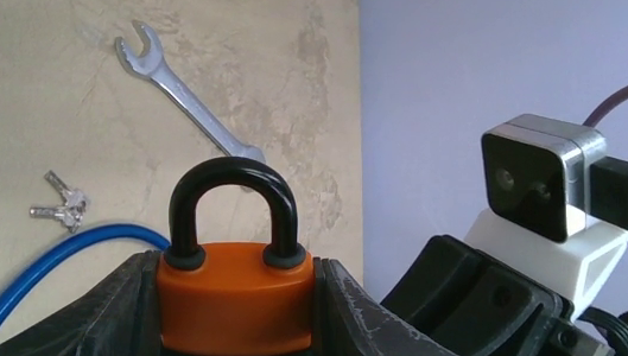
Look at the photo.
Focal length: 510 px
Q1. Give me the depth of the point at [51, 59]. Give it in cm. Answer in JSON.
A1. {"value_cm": 34.6}

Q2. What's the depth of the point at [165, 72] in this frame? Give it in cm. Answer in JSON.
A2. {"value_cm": 43.7}

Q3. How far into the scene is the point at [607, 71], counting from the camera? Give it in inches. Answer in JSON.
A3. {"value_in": 27.1}

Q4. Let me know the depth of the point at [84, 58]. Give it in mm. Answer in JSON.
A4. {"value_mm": 370}

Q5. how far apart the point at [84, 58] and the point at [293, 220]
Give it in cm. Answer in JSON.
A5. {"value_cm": 31.2}

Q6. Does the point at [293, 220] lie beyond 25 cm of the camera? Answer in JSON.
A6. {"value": false}

